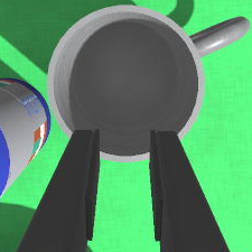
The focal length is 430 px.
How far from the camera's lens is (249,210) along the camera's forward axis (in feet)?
1.01

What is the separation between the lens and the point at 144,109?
29.1cm

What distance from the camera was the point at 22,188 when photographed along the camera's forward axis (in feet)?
1.00

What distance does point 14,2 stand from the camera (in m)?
0.28

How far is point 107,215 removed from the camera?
30.9 centimetres
